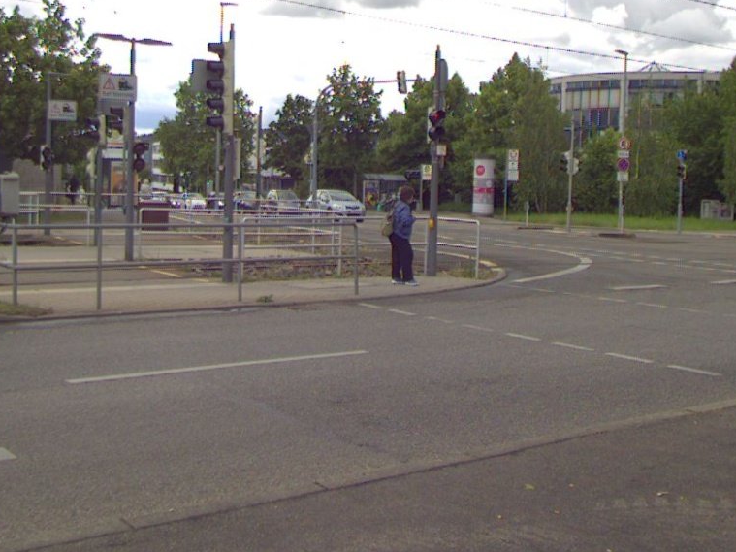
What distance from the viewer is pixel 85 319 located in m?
10.0

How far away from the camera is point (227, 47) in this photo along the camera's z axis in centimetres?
1460

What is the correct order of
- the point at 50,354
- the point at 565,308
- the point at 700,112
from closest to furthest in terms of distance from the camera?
the point at 50,354, the point at 565,308, the point at 700,112

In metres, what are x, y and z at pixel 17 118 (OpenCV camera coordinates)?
(-11.49, -4.91, 30.11)

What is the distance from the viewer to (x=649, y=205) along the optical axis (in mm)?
57653

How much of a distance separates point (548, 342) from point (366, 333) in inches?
69.7

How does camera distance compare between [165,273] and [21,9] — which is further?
[21,9]

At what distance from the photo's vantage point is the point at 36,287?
1260cm

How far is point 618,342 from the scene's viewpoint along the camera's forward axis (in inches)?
382

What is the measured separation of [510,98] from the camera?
73.6 m

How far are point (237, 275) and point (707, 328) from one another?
23.7 ft

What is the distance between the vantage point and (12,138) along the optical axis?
30734mm

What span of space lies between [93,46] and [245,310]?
946 inches

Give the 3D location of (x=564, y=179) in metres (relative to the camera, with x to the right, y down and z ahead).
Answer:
(12.39, -5.95, 62.14)

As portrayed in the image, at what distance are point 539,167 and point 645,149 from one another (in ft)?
30.0

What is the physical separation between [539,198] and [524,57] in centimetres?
896

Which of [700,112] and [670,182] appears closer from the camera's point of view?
[670,182]

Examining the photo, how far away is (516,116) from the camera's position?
63220 mm

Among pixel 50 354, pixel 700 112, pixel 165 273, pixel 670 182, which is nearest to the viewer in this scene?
pixel 50 354

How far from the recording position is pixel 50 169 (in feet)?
133

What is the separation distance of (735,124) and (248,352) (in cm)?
5502

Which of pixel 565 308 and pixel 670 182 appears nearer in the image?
pixel 565 308

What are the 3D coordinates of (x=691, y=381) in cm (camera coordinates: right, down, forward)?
(252, 78, 788)
